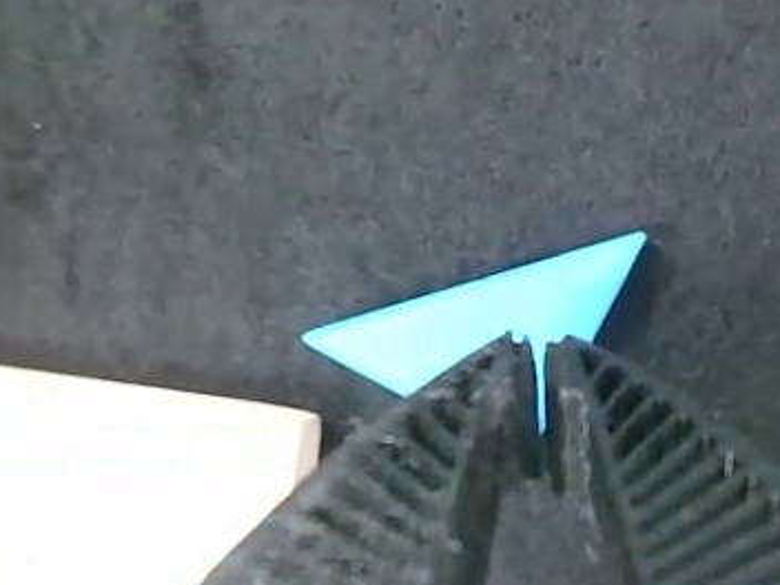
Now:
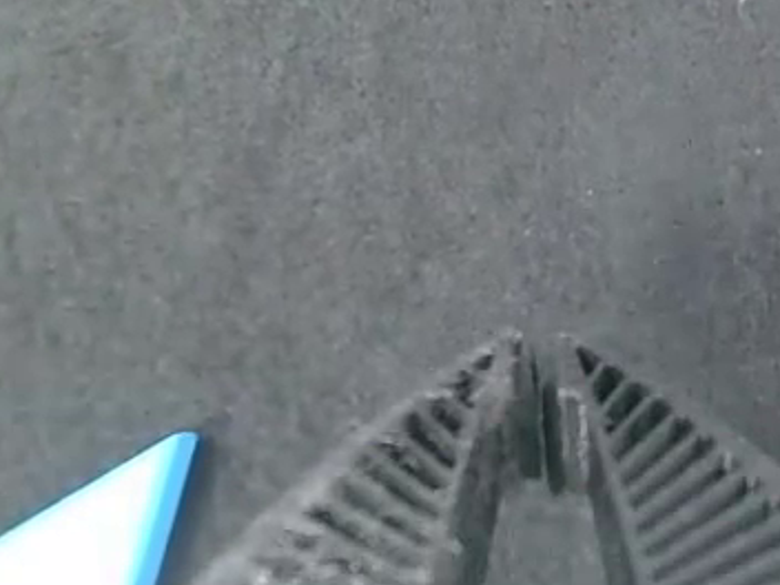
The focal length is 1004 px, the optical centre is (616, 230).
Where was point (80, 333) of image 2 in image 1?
[534, 96]
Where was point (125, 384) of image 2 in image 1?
[572, 163]
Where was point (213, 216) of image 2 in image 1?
[708, 2]
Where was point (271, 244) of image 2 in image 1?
[766, 51]
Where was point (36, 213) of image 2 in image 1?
out of view
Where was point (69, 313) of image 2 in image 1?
[526, 71]
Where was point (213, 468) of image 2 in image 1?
[650, 278]
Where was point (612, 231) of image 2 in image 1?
out of view
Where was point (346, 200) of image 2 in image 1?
out of view
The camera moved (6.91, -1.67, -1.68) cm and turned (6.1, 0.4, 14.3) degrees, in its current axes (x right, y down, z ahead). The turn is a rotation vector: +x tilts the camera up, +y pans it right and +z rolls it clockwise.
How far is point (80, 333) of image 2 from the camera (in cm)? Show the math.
Match in image 1: (534, 96)
Lens distortion: small
Corrected for the turn = (534, 96) rotated by (-6.1, -0.4, -14.3) degrees = (510, 228)
Parallax in x = 510 - 80 = 430 px
Pixels from centre = 510 - 616 = -106 px
Depth = (focal length * move right - pixels from centre * move ahead) / parallax = (1004 * 6.91 - (-106) * (-1.68)) / 430 = (6937.64 - 178.08) / 430 = 6759.56 / 430 = 15.7 cm
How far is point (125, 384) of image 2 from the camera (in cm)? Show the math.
Match in image 1: (572, 163)
Lens distortion: small
Corrected for the turn = (572, 163) rotated by (-6.1, -0.4, -14.3) degrees = (563, 283)
Parallax in x = 563 - 125 = 438 px
Pixels from centre = 563 - 616 = -53 px
Depth = (focal length * move right - pixels from centre * move ahead) / parallax = (1004 * 6.91 - (-53) * (-1.68)) / 438 = (6937.64 - 89.04) / 438 = 6848.6 / 438 = 15.6 cm
